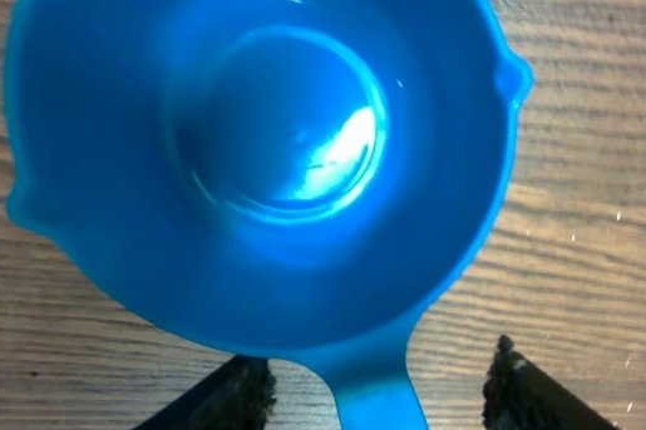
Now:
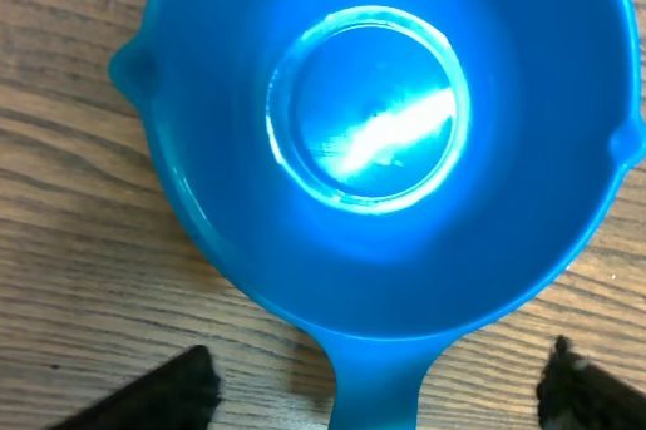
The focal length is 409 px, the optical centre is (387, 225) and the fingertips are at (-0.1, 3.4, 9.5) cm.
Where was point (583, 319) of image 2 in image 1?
[548, 281]
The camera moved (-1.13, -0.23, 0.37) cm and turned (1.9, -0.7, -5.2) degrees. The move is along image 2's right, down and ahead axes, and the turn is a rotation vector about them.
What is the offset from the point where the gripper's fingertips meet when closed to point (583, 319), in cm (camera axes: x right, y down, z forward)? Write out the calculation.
Same point in image 1: (548, 281)
Lens distortion: small
Without the rotation = (548, 281) rotated by (-1.9, 0.7, 5.2) degrees = (548, 310)
Shift in x = 548 − 583 = -35 px
Pixels from centre = 548 − 387 = 161 px
Depth = (focal length × move right − pixels from centre × move ahead) / shift = (409 × (-1.13) − 161 × 0.37) / (-35) = (-462.17 − 59.57) / (-35) = -521.74 / (-35) = 14.9 cm
Right of the camera = (x − centre x) × depth / focal length = (583 − 387) × 14.9 / 409 = 7.1 cm
Down from the camera = (y − centre y) × depth / focal length = (319 − 225) × 14.9 / 409 = 3.4 cm
From the fingertips = (right, down, depth) − fingertips = (7.1, 3.4, 14.9) − (-0.1, 3.4, 9.5) = (7.2, 0.0, 5.4) cm
Is that point where the fingertips would close? no
